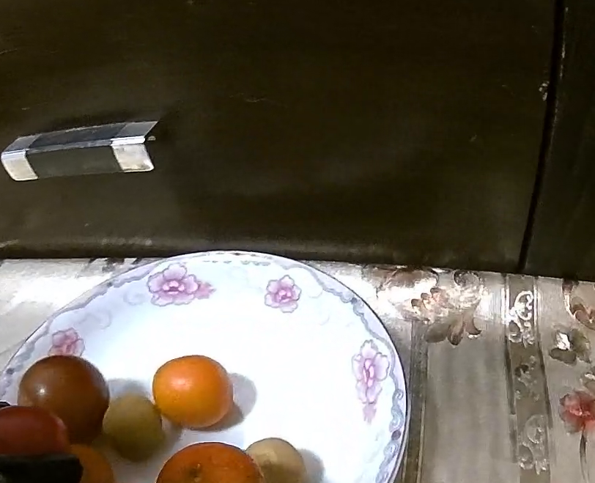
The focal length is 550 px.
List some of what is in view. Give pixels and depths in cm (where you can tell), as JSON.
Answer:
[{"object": "small greenish-tan fruit", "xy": [135, 427], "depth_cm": 20.4}, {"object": "tangerine", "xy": [193, 391], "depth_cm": 20.7}, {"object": "orange fruit", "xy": [93, 475]}, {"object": "shiny flower-patterned cloth", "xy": [540, 369], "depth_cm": 23.3}, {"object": "large dark brown-red tomato", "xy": [64, 394], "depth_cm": 19.7}, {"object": "clear bar handle", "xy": [78, 149]}]

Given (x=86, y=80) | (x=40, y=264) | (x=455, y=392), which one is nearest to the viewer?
(x=455, y=392)

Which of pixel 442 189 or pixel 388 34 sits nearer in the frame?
pixel 388 34

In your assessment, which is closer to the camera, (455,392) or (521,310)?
(455,392)

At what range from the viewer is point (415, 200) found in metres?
0.26

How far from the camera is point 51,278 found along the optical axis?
0.31 m

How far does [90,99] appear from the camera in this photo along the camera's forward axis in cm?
25.8

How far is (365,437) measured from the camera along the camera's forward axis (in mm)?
193

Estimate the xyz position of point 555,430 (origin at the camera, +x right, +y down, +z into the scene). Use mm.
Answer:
(114, 74, 206)

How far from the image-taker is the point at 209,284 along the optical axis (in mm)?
267

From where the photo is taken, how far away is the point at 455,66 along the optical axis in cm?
21.8

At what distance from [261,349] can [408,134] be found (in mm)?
120

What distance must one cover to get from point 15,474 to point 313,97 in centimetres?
19.4

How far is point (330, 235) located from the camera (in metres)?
0.28

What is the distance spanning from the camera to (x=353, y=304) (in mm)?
230

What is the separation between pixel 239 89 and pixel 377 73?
6.3 cm

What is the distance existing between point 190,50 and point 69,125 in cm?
8.3

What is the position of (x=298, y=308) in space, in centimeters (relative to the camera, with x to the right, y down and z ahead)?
(0.1, 3.1, 24.9)
